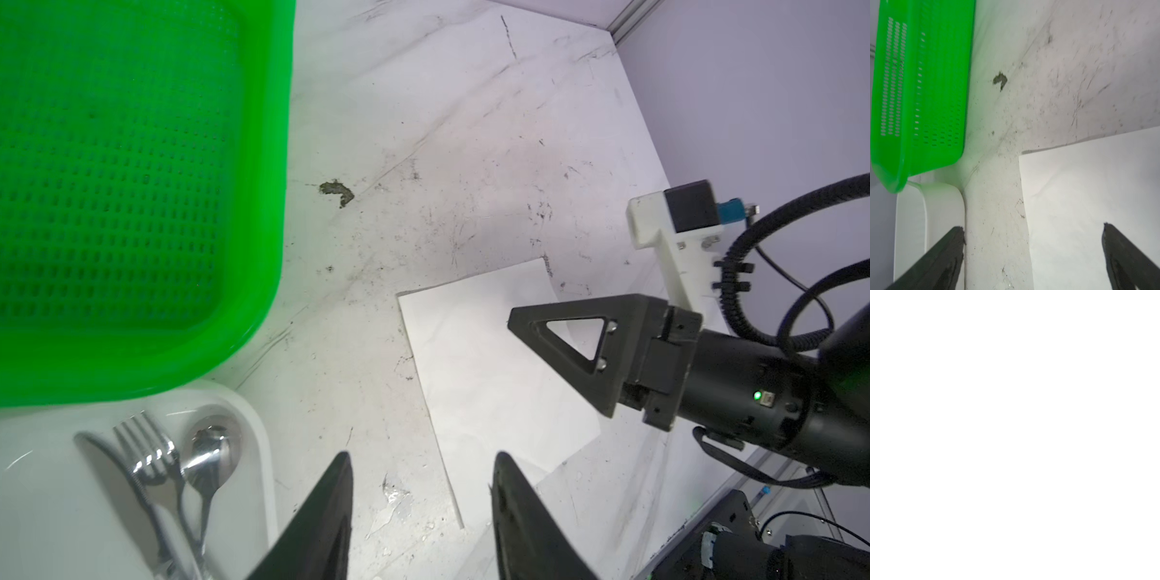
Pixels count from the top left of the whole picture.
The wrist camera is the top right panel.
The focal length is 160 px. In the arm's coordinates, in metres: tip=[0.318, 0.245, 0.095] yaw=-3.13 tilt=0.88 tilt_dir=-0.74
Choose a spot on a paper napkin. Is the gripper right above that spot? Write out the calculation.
Paper napkin: at (1153, 201)
Where the gripper would land: (1083, 203)
Gap right in the image ~ 0.053 m
Gap up in the image ~ 0.010 m
Image right, in the arm's axes = (cos(yaw), sin(yaw)) = (cos(-3.13), sin(-3.13)) = (-1.000, -0.012)
Image up, in the arm's axes = (-sin(yaw), cos(yaw)) = (0.012, -1.000)
Move = gap right * image right + gap up * image up = 0.053 * (-1.000, -0.012) + 0.010 * (0.012, -1.000) = (-0.053, -0.011) m
Target = tip + move = (0.318, 0.245) + (-0.053, -0.011) = (0.265, 0.234) m
Distance to move = sqrt((-0.053)**2 + (-0.011)**2) = 0.054 m
Lined up (within 0.02 m)? 0.054 >= 0.02, so no
